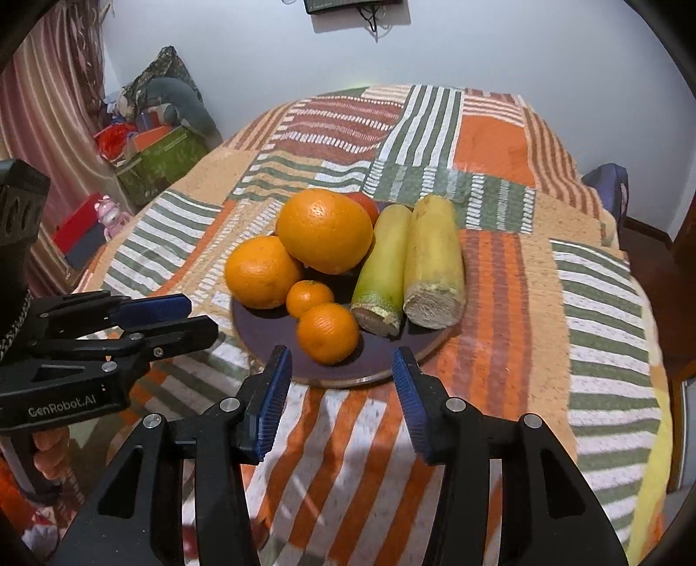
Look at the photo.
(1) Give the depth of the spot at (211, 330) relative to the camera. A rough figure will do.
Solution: Around 5 in.
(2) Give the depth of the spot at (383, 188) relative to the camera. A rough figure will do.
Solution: Around 13 in.
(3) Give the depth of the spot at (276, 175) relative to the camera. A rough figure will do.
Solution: Around 14 in.
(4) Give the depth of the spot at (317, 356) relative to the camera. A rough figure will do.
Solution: Around 6 in.
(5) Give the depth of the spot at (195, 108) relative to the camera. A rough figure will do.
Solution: Around 42 in.
